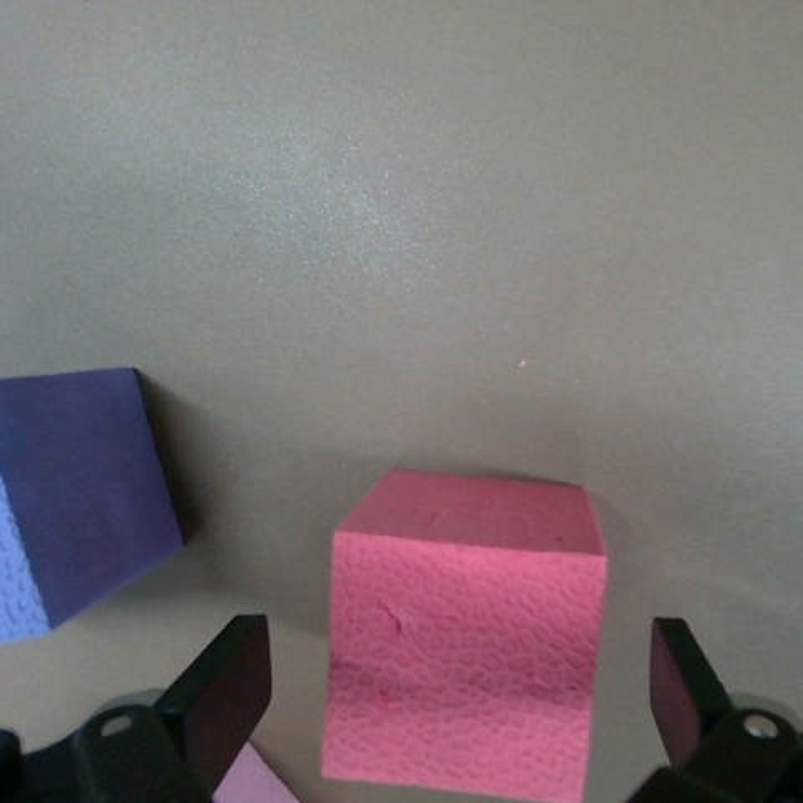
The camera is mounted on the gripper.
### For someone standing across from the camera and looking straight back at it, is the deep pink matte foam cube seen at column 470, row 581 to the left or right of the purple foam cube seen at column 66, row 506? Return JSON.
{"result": "left"}

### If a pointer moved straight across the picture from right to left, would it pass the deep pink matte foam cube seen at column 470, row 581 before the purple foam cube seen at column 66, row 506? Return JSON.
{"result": "yes"}

